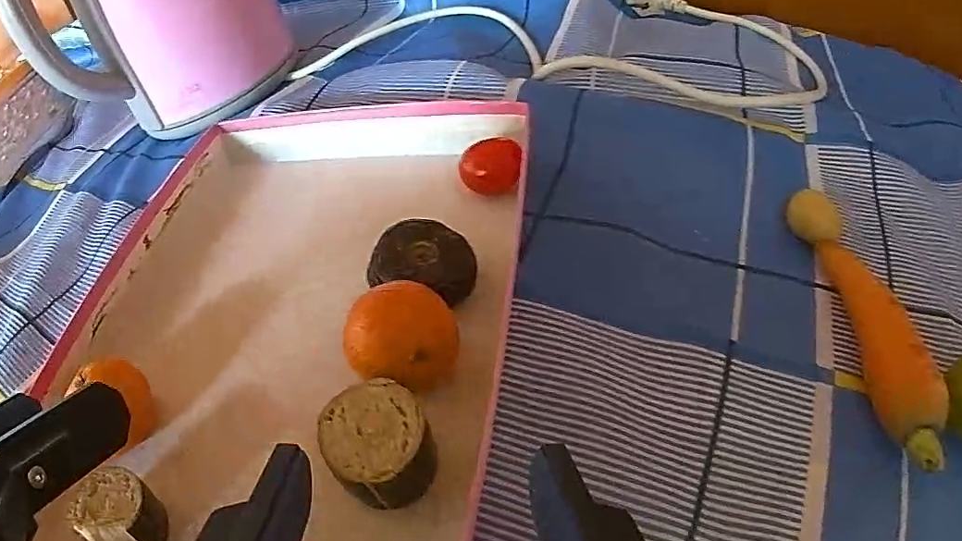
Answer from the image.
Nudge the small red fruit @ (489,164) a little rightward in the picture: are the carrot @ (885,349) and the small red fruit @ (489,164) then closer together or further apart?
closer together
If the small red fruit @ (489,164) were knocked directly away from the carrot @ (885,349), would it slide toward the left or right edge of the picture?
left
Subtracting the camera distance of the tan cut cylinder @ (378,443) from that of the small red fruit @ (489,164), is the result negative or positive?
positive
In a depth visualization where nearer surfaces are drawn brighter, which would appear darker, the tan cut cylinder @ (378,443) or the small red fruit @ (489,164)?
the small red fruit
